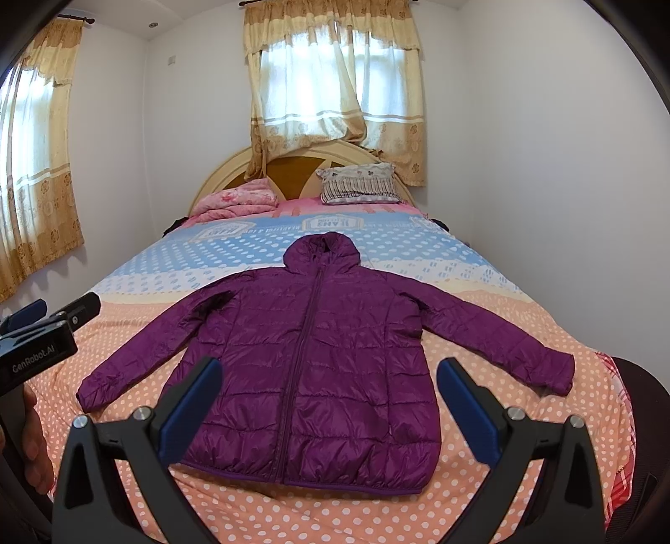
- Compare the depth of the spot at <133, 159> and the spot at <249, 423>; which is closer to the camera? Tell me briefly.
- the spot at <249, 423>
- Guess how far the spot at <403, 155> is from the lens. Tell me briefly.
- 6.0 ft from the camera.
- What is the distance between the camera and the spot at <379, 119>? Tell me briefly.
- 5.6 ft.
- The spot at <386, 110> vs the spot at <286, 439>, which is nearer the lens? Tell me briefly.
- It looks like the spot at <286, 439> is nearer.
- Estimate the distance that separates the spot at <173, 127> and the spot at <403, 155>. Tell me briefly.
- I get 6.7 ft.
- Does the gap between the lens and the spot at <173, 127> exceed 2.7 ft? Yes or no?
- yes
